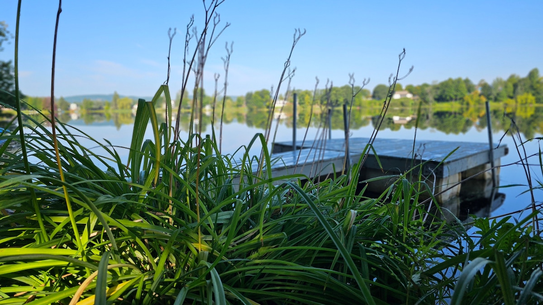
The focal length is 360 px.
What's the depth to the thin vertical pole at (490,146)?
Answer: 448 centimetres, roughly.
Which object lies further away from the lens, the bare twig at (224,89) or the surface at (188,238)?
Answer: The bare twig at (224,89) sits farther back.
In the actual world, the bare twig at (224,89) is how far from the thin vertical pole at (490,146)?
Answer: Looks like 422 centimetres.
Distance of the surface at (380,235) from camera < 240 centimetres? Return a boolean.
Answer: true
